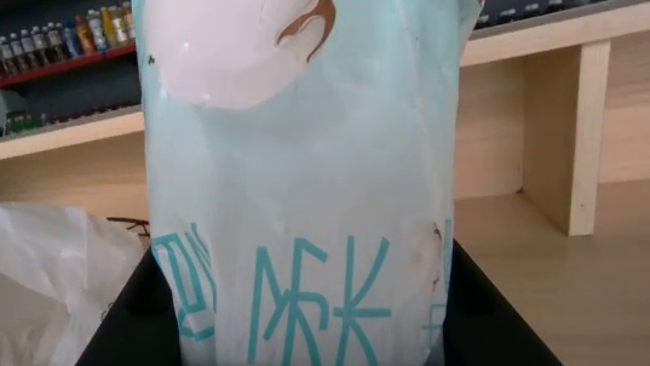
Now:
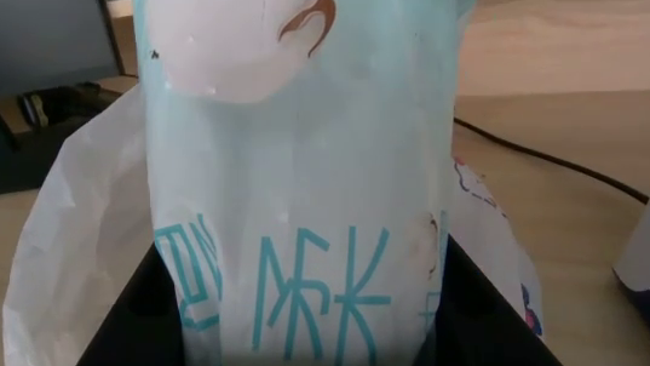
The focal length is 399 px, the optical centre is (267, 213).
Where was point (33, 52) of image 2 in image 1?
out of view
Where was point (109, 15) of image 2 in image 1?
out of view
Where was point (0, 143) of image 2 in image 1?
out of view
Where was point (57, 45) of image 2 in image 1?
out of view
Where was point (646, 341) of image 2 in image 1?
out of view
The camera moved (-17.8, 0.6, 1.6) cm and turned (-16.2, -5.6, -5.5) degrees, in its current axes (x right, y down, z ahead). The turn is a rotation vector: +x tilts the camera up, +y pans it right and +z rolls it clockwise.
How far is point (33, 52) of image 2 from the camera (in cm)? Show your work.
Match in image 1: out of view, so can't triangulate
Depth by eye: about 49.0 cm
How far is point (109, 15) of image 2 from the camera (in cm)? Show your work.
Match in image 1: out of view, so can't triangulate
Depth by eye: about 46.8 cm
